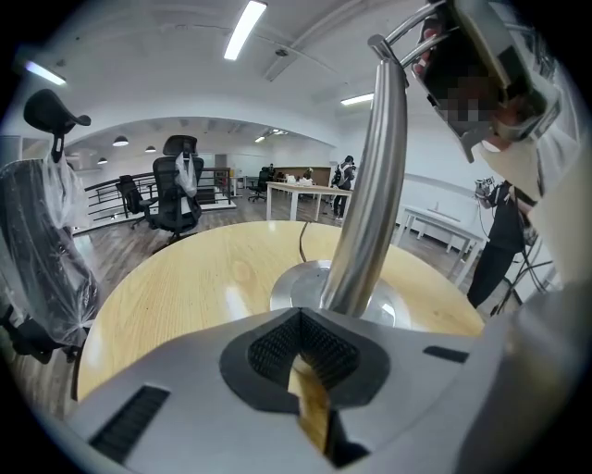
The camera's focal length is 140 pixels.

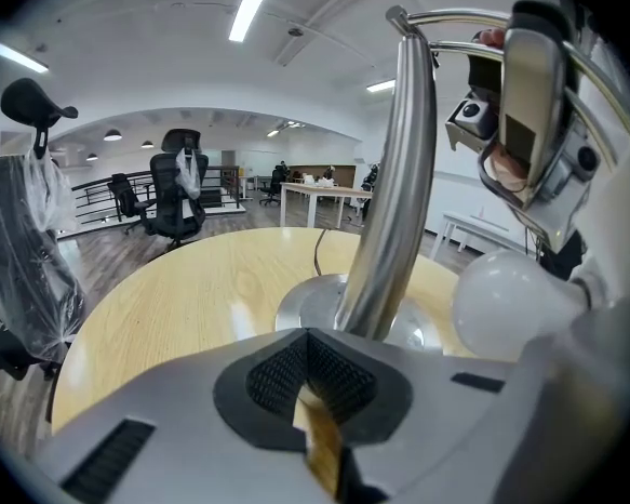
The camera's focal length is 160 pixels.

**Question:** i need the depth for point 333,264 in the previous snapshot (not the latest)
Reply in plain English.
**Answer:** The range from the camera to point 333,264 in the previous snapshot (not the latest) is 12 centimeters.

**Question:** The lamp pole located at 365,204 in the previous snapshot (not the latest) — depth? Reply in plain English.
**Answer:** Seen from the camera, the lamp pole located at 365,204 in the previous snapshot (not the latest) lies at a depth of 9 centimeters.

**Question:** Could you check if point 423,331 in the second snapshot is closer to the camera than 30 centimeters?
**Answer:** yes

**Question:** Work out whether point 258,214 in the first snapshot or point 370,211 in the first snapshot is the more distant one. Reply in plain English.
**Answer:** Of point 258,214 in the first snapshot and point 370,211 in the first snapshot, the camera is farther from point 258,214 in the first snapshot.

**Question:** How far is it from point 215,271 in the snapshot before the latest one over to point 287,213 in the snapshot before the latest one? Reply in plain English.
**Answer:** Taking depth into account, point 215,271 in the snapshot before the latest one and point 287,213 in the snapshot before the latest one are 324 centimeters apart.

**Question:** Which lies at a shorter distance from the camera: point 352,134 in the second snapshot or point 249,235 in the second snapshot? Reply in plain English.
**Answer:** Of point 352,134 in the second snapshot and point 249,235 in the second snapshot, the one in front from the camera's view is point 249,235 in the second snapshot.

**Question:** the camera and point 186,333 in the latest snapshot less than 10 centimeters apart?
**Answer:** no

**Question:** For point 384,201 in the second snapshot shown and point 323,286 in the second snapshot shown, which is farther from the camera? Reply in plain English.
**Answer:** Comparing point 323,286 in the second snapshot shown and point 384,201 in the second snapshot shown, the more distant object is point 323,286 in the second snapshot shown.

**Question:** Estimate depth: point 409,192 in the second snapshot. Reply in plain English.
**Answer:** The distance between the lens and point 409,192 in the second snapshot is 8 centimeters.

